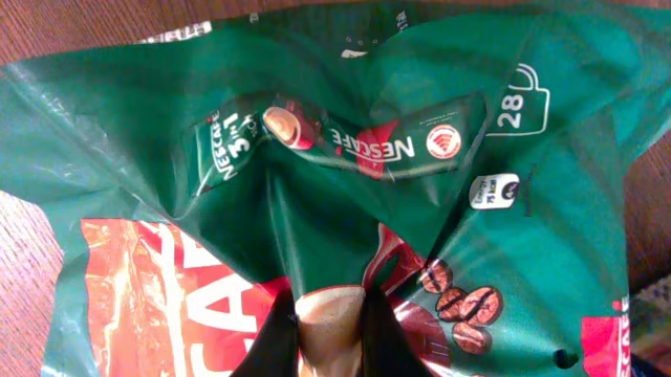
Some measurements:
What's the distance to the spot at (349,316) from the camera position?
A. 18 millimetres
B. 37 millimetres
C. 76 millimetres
C
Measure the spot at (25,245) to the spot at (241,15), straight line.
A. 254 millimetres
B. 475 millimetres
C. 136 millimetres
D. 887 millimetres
C
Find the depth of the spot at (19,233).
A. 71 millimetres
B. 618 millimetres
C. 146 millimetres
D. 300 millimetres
C
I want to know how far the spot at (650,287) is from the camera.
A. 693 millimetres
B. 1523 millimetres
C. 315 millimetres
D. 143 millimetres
D
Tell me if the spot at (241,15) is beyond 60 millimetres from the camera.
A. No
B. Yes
B
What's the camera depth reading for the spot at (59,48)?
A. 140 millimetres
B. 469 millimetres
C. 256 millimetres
A
